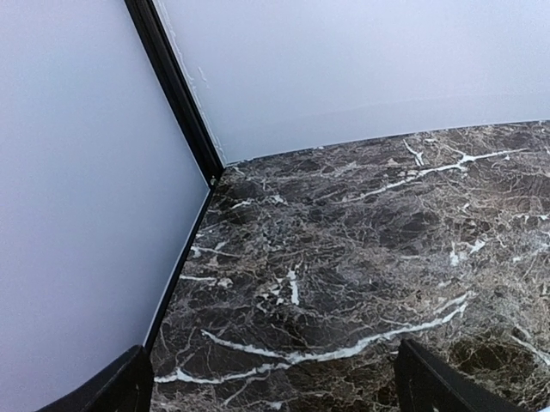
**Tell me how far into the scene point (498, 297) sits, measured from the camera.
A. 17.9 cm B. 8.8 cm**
A

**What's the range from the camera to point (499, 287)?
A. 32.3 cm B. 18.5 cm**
B

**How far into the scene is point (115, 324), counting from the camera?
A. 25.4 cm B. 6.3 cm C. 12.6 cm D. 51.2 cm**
A

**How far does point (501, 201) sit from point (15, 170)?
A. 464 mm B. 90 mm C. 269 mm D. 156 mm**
A

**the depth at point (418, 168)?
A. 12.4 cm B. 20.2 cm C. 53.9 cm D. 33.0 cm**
D

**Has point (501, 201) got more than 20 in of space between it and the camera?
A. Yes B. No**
B

